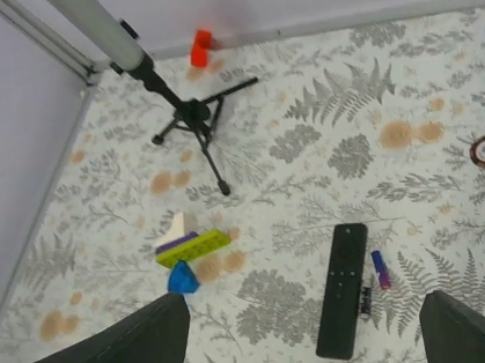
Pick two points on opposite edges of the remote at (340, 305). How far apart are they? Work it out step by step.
Real size ≈ 14.9 cm
Opposite edges: (333, 359), (351, 225)
Size in pixels = √((351 - 333)² + (359 - 225)²) = 135 px
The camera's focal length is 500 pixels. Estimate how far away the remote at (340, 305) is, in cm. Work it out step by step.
Depth = focal length · real size / size in pixels = 500 · 14.9 / 135 = 55.2 cm
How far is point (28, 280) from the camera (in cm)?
79.7
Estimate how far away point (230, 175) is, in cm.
68.9
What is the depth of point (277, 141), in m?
0.676
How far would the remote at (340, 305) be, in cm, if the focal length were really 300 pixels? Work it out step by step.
Depth = focal length · real size / size in pixels = 300 · 14.9 / 135 = 33.1 cm
